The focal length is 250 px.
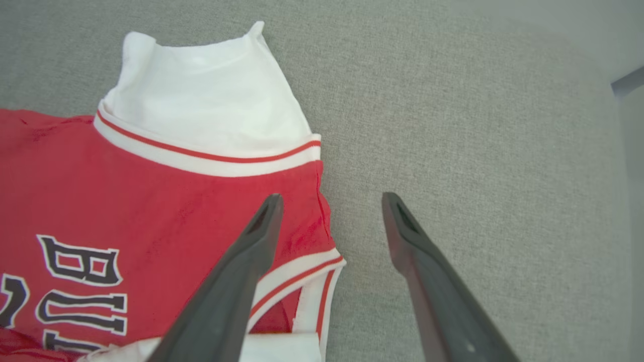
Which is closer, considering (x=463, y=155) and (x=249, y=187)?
(x=249, y=187)

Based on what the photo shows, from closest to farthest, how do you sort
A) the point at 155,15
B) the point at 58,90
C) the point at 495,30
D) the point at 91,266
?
1. the point at 91,266
2. the point at 58,90
3. the point at 155,15
4. the point at 495,30

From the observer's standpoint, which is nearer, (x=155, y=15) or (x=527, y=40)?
(x=155, y=15)

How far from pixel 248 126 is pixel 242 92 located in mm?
29

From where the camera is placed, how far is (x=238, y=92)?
0.615 ft

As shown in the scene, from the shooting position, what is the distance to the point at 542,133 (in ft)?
0.695

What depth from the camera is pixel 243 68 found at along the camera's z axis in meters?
0.193

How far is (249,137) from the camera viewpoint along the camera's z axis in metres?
0.179

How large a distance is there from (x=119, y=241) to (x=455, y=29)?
0.331m

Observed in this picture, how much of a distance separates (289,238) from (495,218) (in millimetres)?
159

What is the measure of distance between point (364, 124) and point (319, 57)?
7.1 cm

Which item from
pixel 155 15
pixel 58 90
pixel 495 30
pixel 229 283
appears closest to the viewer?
pixel 229 283

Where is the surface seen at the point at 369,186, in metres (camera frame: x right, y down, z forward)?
(0.037, 0.005, 0.187)

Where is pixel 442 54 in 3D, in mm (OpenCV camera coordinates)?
(110, -115, 222)

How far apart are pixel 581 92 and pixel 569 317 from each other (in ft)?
0.691

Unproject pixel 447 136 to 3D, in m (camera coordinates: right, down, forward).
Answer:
(0.103, -0.037, 0.202)

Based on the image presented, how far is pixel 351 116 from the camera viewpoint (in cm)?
19.9

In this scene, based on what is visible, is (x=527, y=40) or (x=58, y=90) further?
(x=527, y=40)

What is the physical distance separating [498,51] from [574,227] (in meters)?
0.171

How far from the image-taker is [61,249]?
0.161m

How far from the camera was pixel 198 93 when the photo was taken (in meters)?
0.184

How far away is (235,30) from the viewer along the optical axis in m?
0.211

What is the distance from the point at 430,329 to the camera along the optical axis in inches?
2.42
